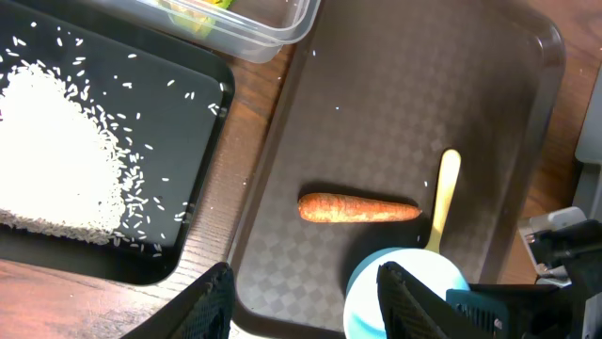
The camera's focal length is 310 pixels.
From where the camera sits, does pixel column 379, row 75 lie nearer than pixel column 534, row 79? Yes.
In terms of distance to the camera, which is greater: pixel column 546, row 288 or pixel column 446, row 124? Looking at pixel column 546, row 288 and pixel column 446, row 124, the one further back is pixel column 446, row 124.
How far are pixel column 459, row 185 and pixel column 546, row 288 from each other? The segment joining pixel column 459, row 185 and pixel column 546, row 288 has a length of 14.2 cm.
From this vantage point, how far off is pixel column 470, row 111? From the lens, pixel column 470, row 111 is about 34.0 cm away.
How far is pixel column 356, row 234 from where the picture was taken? The depth of pixel column 356, row 234 is 31.5 cm.
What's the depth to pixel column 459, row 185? Looking through the camera, pixel column 459, row 185 is about 34.1 cm away.
